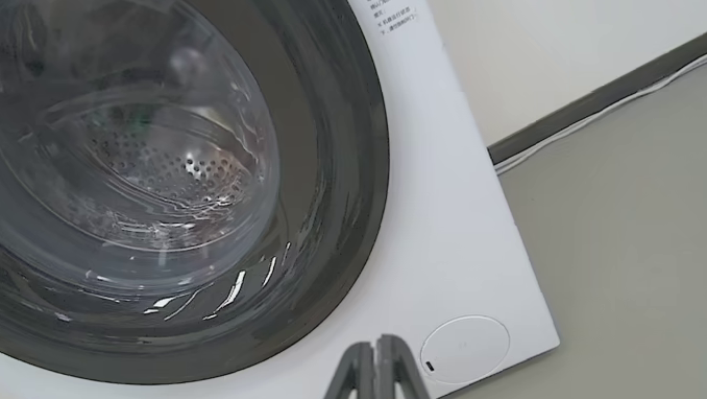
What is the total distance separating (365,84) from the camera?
1.448 feet

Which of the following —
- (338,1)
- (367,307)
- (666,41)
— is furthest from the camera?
(666,41)

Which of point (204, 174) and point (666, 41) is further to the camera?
point (666, 41)

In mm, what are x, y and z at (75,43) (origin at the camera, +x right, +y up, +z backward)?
(-237, 132, -465)

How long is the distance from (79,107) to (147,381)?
29.6cm

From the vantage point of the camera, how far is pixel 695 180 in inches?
29.58

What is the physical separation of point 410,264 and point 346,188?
4.92 inches

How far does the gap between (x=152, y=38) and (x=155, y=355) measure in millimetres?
322

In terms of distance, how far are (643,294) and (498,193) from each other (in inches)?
11.15

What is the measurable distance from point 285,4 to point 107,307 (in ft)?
1.179

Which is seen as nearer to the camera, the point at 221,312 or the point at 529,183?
the point at 221,312

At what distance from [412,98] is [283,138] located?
0.121 metres

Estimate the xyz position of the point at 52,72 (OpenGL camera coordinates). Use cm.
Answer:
(-26.5, 11.0, -47.6)

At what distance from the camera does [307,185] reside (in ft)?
1.621

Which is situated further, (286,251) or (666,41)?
(666,41)

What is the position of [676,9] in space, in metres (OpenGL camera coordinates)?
(0.554, 0.323, -0.908)

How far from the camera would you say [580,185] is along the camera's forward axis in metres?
0.872

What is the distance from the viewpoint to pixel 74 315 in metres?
0.539

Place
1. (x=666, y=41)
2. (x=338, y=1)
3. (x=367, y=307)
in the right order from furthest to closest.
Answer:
(x=666, y=41)
(x=367, y=307)
(x=338, y=1)

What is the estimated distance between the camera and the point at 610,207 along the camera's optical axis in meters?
0.797

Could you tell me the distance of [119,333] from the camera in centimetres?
54.6

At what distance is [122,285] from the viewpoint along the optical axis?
548mm

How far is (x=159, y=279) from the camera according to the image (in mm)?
549
